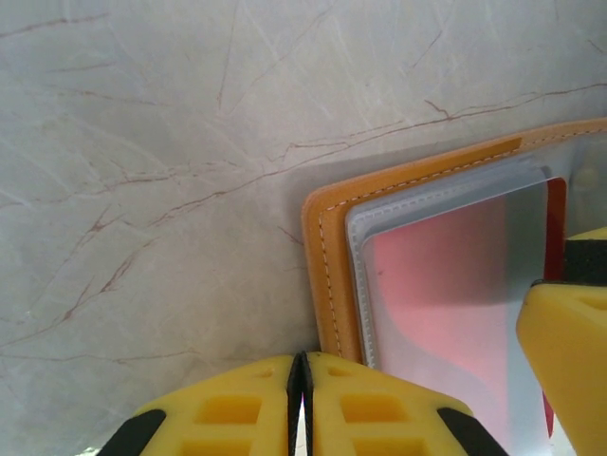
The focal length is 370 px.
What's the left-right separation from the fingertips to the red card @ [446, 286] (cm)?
3.5cm to the right
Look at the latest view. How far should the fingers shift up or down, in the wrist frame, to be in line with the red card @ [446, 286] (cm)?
2.0cm up
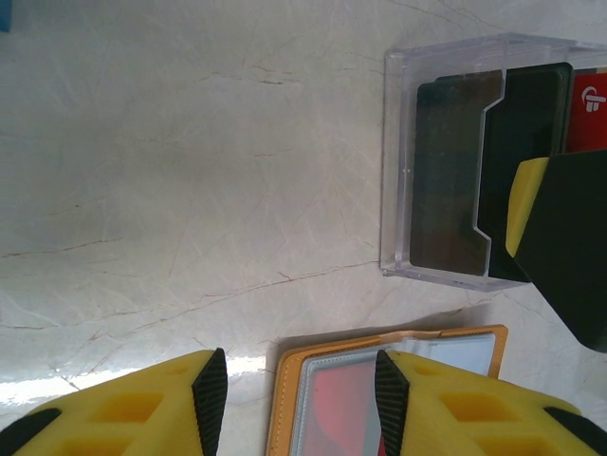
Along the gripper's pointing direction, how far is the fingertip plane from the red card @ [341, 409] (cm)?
5.2cm
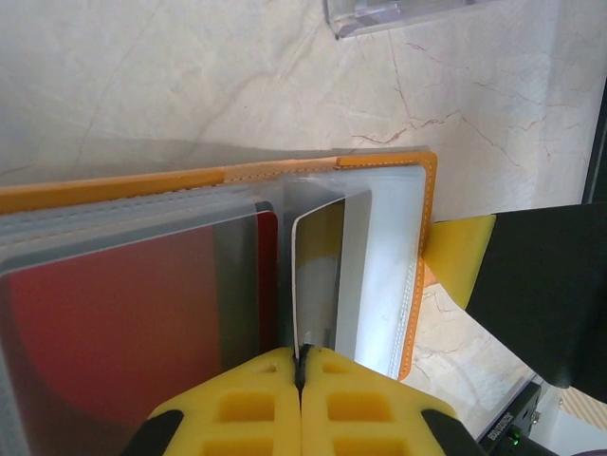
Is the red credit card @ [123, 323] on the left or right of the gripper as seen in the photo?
left
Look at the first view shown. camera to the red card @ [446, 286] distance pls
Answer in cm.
9.1cm
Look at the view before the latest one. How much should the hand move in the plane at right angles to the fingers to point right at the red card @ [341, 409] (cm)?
2.0cm to the right; 8.1cm down
